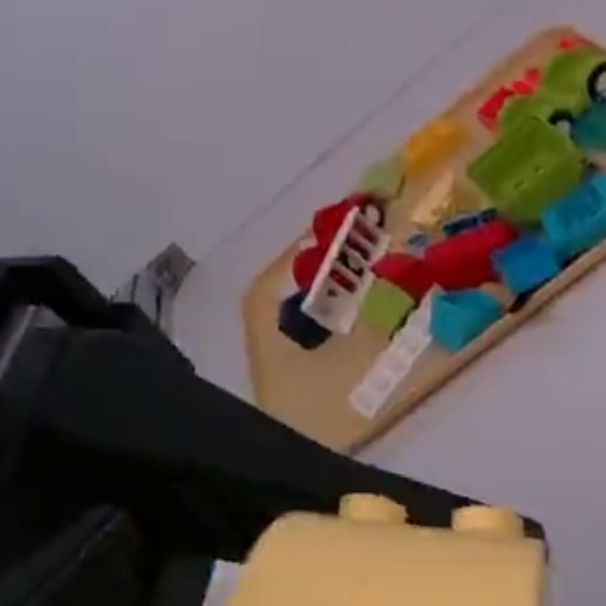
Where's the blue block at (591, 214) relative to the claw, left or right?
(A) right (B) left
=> (A) right
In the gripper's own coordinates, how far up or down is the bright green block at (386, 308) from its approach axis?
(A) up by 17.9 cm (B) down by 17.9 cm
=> (B) down by 17.9 cm
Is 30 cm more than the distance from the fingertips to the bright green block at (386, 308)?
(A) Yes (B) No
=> (B) No
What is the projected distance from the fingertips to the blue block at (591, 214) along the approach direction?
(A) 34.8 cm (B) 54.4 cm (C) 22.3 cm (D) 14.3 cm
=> (A) 34.8 cm
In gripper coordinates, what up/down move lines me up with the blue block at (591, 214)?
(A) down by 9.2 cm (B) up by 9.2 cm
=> (A) down by 9.2 cm
